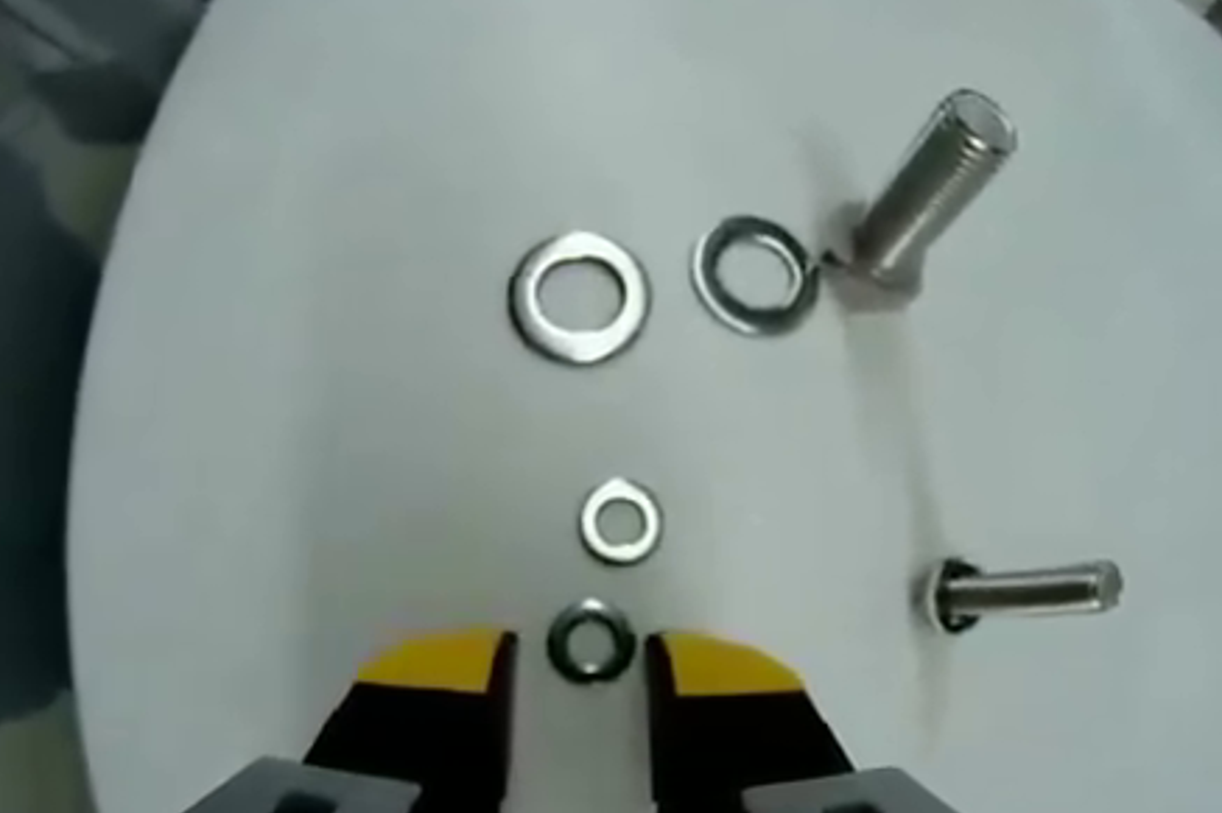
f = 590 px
Query: Would pushing the small washer at pixel (764, 233) to the right, as seen from the camera, move it toward the silver washer at pixel (571, 345)?
(A) no (B) yes
Result: A
Query: If the arms must not cross, with one working from the image's left and the other from its right, which object goes to the left arm, the small washer at pixel (764, 233) or the silver washer at pixel (571, 345)?
(A) the silver washer (B) the small washer
Result: A
